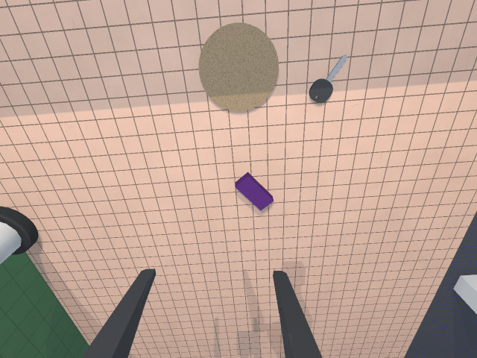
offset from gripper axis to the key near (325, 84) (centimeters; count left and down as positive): (-12, -8)
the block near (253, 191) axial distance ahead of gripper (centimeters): 21
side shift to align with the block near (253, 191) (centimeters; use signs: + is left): -4
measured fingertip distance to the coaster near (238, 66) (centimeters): 24
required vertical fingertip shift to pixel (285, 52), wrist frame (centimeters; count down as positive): -11
